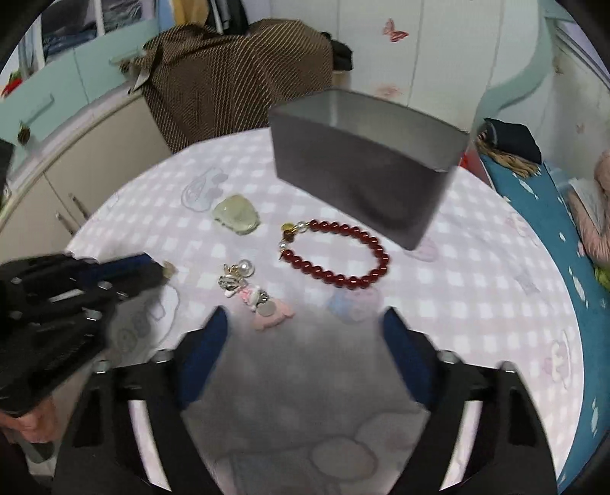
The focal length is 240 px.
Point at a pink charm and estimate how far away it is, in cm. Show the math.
Pixel: (270, 313)
Endpoints: (265, 302), (276, 324)
Size in the image = sqrt((276 - 265)^2 + (324 - 302)^2) = 25 px
Real size: about 1.4 cm
Distance from the camera = focal length * real size / size in the image = 240 * 1.4 / 25 = 13.4 cm
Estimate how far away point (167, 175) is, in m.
0.23
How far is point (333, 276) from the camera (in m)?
0.14
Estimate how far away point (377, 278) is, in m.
0.14
